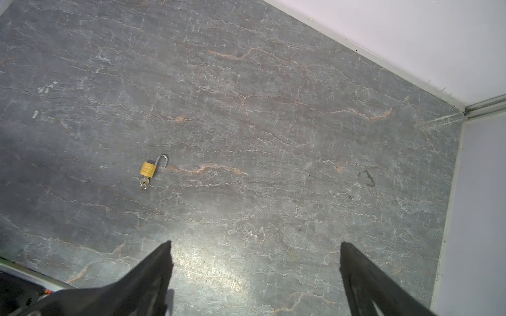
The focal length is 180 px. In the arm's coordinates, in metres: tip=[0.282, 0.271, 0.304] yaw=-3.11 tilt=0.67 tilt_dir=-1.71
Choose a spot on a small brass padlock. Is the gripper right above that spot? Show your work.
Small brass padlock: at (148, 169)
Going straight down, the gripper lands at: (235, 205)
Gap right in the image: about -0.176 m
Gap up in the image: about 0.070 m
Image right, in the arm's axes = (cos(yaw), sin(yaw)) = (cos(-3.11), sin(-3.11)) = (-1.000, -0.032)
Image up, in the arm's axes = (-sin(yaw), cos(yaw)) = (0.032, -1.000)
Move = gap right * image right + gap up * image up = -0.176 * (-1.000, -0.032) + 0.070 * (0.032, -1.000) = (0.178, -0.064) m
Target = tip + move = (0.282, 0.271) + (0.178, -0.064) = (0.460, 0.207) m
Length of the move = sqrt(0.178^2 + (-0.064)^2) = 0.189 m
Lined up (within 0.02 m)? 0.189 >= 0.02, so no
